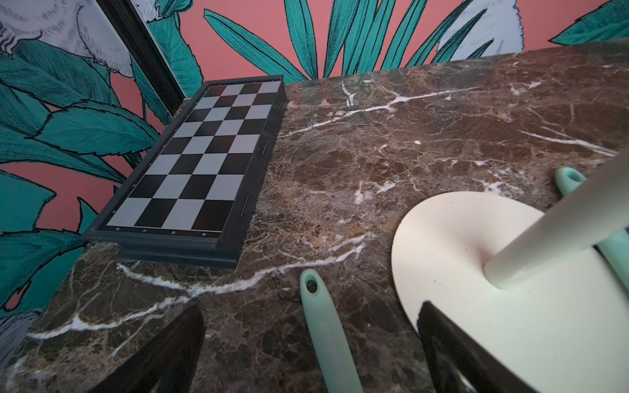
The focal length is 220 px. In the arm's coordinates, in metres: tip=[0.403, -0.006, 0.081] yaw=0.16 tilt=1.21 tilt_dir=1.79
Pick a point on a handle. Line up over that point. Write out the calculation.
Handle: pixel (330, 346)
Going straight down, the gripper lands at: (322, 342)
Gap right in the image ≈ 0.005 m
Gap up in the image ≈ -0.002 m
Image right, in the arm's axes = (cos(yaw), sin(yaw)) = (cos(0.16), sin(0.16)) = (0.987, 0.159)
Image up, in the arm's axes = (-sin(yaw), cos(yaw)) = (-0.159, 0.987)
Move = gap right × image right + gap up × image up = 0.005 × (0.987, 0.159) + (-0.002) × (-0.159, 0.987) = (0.005, -0.001) m
Goal = tip + move = (0.403, -0.006) + (0.005, -0.001) = (0.408, -0.007) m
Distance to move = √(0.005² + (-0.001)²) = 0.005 m
Already lined up (within 0.02 m)? 0.005 < 0.02, so yes
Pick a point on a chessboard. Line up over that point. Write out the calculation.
Chessboard: pixel (186, 197)
Going straight down, the gripper lands at: (322, 342)
Gap right in the image ≈ -0.113 m
Gap up in the image ≈ 0.100 m
Image right, in the arm's axes = (cos(yaw), sin(yaw)) = (cos(0.16), sin(0.16)) = (0.987, 0.159)
Image up, in the arm's axes = (-sin(yaw), cos(yaw)) = (-0.159, 0.987)
Move = gap right × image right + gap up × image up = -0.113 × (0.987, 0.159) + 0.100 × (-0.159, 0.987) = (-0.127, 0.081) m
Goal = tip + move = (0.403, -0.006) + (-0.127, 0.081) = (0.276, 0.075) m
Distance to move = √((-0.127)² + 0.081²) = 0.151 m
Already lined up (within 0.02 m)? 0.151 ≥ 0.02, so no
